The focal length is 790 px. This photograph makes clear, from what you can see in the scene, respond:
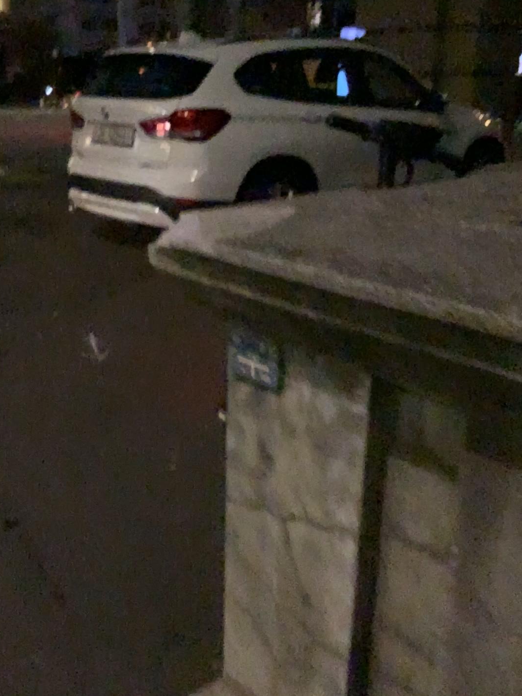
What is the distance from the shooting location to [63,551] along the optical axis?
2.24m

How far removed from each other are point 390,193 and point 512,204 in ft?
0.65

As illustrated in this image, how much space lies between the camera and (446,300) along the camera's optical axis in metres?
0.83

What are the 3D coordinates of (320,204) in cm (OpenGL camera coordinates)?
(9, 22, -120)

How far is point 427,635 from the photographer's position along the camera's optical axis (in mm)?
1141

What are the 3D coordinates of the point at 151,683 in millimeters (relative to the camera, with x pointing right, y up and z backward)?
(-244, -747, -1755)

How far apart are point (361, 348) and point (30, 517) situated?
5.62 feet

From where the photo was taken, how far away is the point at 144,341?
4.06m

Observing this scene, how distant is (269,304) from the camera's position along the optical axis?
1.07 m

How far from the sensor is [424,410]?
1.05m

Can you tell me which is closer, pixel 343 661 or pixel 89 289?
pixel 343 661

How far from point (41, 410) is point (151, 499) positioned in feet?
2.90

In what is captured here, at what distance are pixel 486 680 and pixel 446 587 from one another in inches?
4.9

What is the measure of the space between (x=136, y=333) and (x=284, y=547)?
300 centimetres

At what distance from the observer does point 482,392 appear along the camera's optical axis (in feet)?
2.93

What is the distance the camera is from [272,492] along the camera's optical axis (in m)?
1.27

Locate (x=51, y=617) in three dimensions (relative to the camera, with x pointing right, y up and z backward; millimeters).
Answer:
(-522, -673, -1965)

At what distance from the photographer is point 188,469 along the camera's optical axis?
2.73 metres

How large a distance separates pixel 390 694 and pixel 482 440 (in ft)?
1.68
